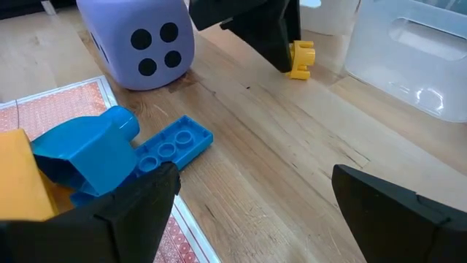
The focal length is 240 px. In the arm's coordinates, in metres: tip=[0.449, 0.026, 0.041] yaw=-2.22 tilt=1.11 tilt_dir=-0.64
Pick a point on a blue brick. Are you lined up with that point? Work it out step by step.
Blue brick: at (109, 153)
Spot straight below the gripper: (251, 222)
Gap right in the picture ≈ -0.081 m
Gap up in the picture ≈ 0.022 m
Picture right, in the arm's axes = (cos(yaw), sin(yaw)) = (cos(-2.22), sin(-2.22)) = (-0.605, -0.797)
Picture up, in the arm's axes = (-sin(yaw), cos(yaw)) = (0.797, -0.605)
Move = gap right × picture right + gap up × picture up = -0.081 × (-0.605, -0.797) + 0.022 × (0.797, -0.605) = (0.067, 0.051) m
Goal = tip + move = (0.449, 0.026) + (0.067, 0.051) = (0.516, 0.077) m
Distance to move = √(0.067² + 0.051²) = 0.084 m
Lined up (within 0.02 m)? 0.084 ≥ 0.02, so no
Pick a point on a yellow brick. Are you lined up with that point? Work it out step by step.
Yellow brick: at (300, 59)
Spot straight below the gripper: (251, 222)
Gap right in the picture ≈ 0.053 m
Gap up in the picture ≈ 0.145 m
Picture right, in the arm's axes = (cos(yaw), sin(yaw)) = (cos(-2.22), sin(-2.22)) = (-0.605, -0.797)
Picture up, in the arm's axes = (-sin(yaw), cos(yaw)) = (0.797, -0.605)
Move = gap right × picture right + gap up × picture up = 0.053 × (-0.605, -0.797) + 0.145 × (0.797, -0.605) = (0.084, -0.130) m
Goal = tip + move = (0.449, 0.026) + (0.084, -0.130) = (0.533, -0.104) m
Distance to move = √(0.084² + (-0.130)²) = 0.155 m
Lined up (within 0.02 m)? 0.155 ≥ 0.02, so no
